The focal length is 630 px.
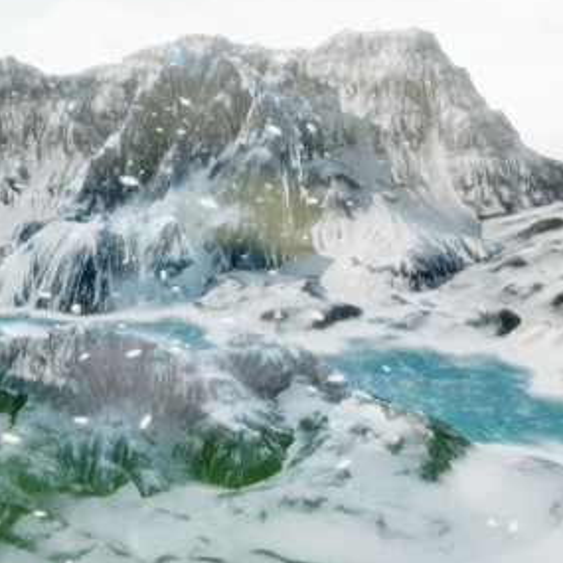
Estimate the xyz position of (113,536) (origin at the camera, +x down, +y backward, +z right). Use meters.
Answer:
(1.96, -4.75, -1.31)

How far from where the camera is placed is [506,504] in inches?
221

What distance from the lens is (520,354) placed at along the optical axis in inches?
360

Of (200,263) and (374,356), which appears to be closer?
(374,356)

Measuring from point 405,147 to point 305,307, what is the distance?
8279 millimetres

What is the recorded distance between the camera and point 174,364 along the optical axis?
6.45 meters

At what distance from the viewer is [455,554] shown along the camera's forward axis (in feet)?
16.0

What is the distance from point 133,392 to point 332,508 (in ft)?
7.43

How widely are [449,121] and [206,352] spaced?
12612mm

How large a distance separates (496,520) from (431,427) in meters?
1.12

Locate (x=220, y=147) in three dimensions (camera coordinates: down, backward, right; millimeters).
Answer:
(-3445, -16116, -1619)

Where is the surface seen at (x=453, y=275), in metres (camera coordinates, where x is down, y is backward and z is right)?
(-0.12, -12.77, 3.29)

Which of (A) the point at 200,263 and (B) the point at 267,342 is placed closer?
(B) the point at 267,342

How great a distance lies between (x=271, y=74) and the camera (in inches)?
780

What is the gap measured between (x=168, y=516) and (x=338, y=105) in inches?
602

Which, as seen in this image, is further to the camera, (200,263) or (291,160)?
(291,160)

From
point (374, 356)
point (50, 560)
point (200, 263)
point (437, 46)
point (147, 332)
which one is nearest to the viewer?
point (50, 560)

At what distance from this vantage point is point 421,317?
1029 centimetres

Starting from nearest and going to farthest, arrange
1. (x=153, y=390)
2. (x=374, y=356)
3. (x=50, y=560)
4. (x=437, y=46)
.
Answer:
(x=50, y=560), (x=153, y=390), (x=374, y=356), (x=437, y=46)

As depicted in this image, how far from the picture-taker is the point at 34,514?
4.79 m

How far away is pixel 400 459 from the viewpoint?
19.6ft

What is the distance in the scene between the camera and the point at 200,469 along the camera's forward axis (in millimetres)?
5733

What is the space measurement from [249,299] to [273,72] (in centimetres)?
1102
